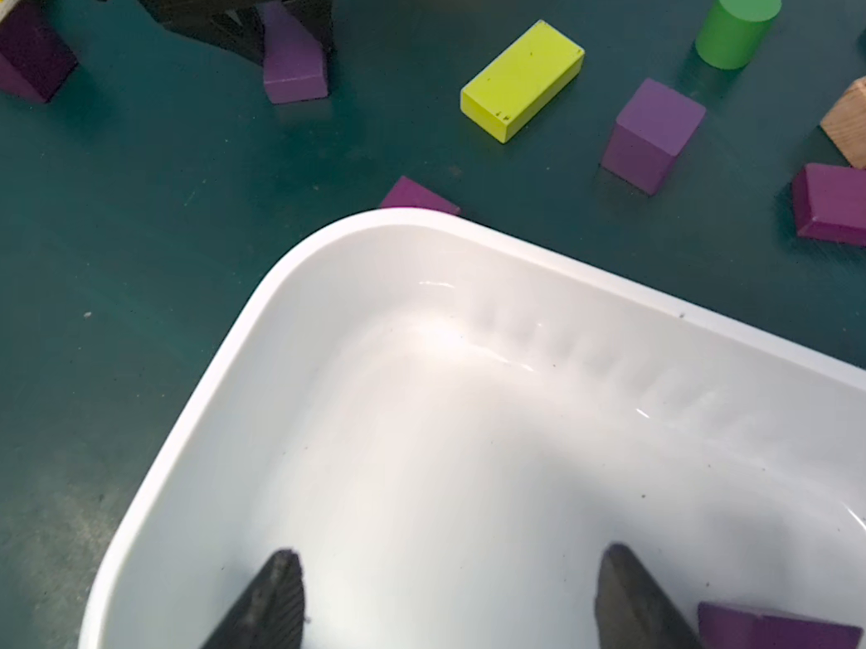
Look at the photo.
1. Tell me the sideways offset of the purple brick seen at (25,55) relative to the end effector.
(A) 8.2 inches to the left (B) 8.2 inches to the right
(A)
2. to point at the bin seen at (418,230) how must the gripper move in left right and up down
0.3 inches to the left; 0.6 inches up
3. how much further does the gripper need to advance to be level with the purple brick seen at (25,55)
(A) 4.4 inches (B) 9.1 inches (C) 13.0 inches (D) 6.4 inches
(B)
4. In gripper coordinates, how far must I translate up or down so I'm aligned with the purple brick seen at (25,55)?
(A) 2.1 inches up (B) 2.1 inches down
(A)
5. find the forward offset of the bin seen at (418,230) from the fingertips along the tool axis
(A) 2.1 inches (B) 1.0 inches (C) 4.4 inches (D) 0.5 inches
(C)
